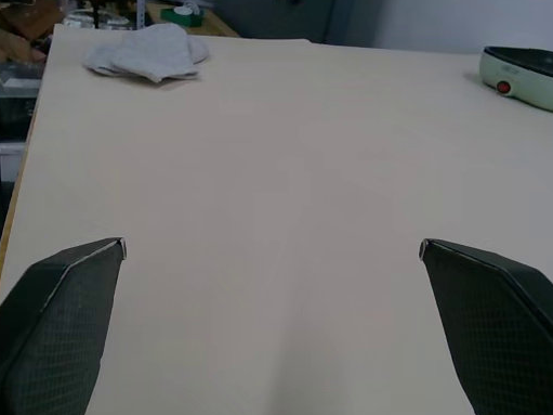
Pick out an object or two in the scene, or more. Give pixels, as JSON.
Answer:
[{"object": "table", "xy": [263, 145]}]

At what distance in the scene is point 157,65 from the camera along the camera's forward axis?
44.2 centimetres

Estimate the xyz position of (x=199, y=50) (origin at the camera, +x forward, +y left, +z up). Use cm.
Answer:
(51.8, 9.5, 19.3)

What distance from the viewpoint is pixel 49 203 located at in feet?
0.758

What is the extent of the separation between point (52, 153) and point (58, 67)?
7.80 inches

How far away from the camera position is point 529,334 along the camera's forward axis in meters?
0.067

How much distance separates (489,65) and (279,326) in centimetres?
59.6

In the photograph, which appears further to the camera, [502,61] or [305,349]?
[502,61]

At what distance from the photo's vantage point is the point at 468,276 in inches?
3.34

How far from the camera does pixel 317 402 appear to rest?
0.480 feet

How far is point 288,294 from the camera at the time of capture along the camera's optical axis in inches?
7.40

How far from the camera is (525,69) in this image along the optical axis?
1.881 ft

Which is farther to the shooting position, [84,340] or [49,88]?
[49,88]

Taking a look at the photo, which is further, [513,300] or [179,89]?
[179,89]

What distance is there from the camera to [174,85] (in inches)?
16.73

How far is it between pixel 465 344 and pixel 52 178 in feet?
0.815

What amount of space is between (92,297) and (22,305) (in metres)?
0.018

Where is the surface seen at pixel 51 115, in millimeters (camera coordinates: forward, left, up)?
(332, 182, 75)
